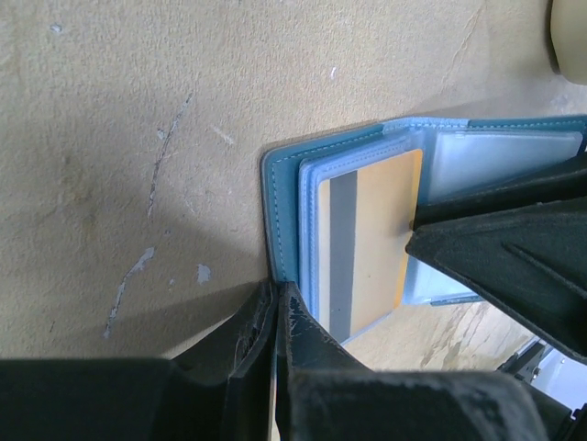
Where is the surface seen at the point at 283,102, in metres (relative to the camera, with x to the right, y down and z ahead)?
(-0.003, -0.038, 0.127)

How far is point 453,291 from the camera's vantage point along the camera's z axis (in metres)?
0.203

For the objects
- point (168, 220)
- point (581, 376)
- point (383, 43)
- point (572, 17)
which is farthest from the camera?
point (581, 376)

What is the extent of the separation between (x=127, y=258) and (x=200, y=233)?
2.3cm

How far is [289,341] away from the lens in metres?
0.086

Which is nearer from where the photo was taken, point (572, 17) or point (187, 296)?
point (187, 296)

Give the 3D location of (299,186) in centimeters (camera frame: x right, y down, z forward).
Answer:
(0.2, -1.2, 13.6)

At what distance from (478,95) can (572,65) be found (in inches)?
3.00

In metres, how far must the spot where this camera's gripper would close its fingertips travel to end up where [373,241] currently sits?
0.047

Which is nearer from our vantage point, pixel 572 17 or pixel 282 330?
pixel 282 330

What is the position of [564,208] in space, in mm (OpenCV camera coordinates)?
(96, -4, 137)

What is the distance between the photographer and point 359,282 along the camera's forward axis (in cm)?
17.1

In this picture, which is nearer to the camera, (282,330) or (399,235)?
(282,330)

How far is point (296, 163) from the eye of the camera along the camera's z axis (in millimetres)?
135

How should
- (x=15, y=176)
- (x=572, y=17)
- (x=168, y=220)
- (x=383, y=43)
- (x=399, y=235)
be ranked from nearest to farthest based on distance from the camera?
(x=15, y=176) < (x=168, y=220) < (x=383, y=43) < (x=399, y=235) < (x=572, y=17)

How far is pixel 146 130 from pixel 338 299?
0.337ft

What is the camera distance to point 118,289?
11.4 cm

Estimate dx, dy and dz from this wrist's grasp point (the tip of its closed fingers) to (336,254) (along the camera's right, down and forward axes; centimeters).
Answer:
(2.2, -1.3, 0.6)

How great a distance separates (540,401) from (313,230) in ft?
1.364

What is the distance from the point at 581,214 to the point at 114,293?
15.4 centimetres

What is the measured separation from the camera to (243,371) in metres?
0.068

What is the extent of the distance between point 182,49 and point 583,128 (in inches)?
6.55

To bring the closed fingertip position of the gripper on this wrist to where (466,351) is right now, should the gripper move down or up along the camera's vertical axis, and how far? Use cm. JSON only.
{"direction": "down", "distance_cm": 8.7}

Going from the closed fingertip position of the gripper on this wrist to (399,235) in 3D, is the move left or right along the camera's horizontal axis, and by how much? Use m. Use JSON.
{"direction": "right", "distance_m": 0.053}

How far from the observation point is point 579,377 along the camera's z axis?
2.116ft

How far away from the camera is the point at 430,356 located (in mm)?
288

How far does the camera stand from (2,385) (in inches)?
1.23
